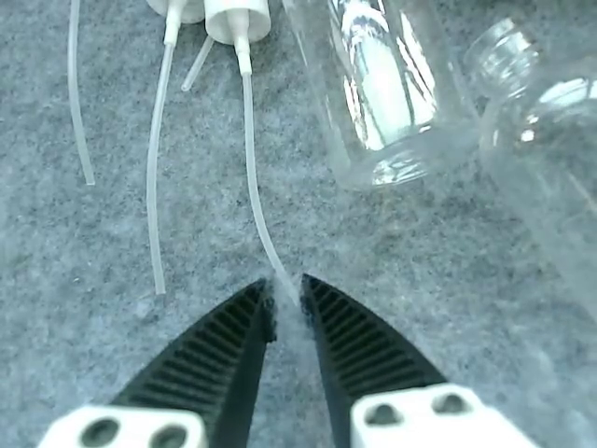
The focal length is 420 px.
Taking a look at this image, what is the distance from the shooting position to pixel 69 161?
17.2 centimetres

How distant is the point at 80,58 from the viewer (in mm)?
178

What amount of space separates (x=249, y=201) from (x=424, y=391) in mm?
91

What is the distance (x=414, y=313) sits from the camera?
0.135 meters

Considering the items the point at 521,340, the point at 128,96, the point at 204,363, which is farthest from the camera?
the point at 128,96

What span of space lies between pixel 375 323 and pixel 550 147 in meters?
0.083

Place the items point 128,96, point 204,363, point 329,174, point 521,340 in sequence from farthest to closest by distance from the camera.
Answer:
point 128,96
point 329,174
point 521,340
point 204,363

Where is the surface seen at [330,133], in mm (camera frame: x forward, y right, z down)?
(150, 12, -31)

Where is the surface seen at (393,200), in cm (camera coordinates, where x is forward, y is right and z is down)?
(14.2, 3.2, -0.7)

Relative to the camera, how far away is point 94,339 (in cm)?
15.7

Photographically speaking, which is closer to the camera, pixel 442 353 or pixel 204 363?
pixel 204 363

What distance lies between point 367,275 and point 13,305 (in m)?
0.139

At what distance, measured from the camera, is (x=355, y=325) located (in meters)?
0.107

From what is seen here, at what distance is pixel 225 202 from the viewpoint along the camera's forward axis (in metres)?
0.154

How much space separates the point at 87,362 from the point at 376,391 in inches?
4.68

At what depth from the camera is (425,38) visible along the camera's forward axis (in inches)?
5.82

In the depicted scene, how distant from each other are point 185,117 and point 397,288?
0.333 feet

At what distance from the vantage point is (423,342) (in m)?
0.133

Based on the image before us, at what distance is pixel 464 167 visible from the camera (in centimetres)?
13.9

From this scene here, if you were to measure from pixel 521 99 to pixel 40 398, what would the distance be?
0.201 metres

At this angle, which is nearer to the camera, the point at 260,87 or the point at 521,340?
the point at 521,340

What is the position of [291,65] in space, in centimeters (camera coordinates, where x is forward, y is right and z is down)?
(15.7, -0.2, -5.8)

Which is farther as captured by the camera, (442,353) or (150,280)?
(150,280)
